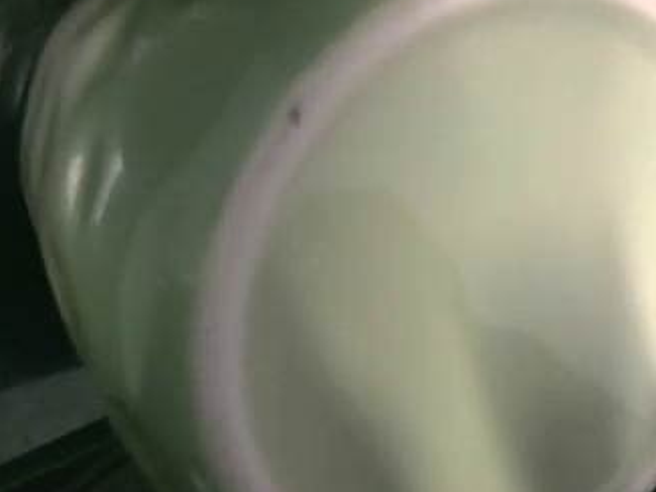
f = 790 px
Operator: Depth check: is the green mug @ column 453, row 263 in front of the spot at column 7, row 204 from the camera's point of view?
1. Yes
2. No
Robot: 1. Yes
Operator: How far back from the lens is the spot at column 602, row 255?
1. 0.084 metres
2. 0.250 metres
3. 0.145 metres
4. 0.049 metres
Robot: 1. 0.084 metres
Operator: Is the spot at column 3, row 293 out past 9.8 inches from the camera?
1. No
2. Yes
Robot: 1. No
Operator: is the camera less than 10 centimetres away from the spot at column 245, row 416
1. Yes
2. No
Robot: 1. Yes
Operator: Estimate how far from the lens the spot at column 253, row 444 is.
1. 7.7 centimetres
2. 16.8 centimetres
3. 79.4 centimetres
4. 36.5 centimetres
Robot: 1. 7.7 centimetres
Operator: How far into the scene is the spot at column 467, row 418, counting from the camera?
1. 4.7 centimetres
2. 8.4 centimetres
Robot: 2. 8.4 centimetres
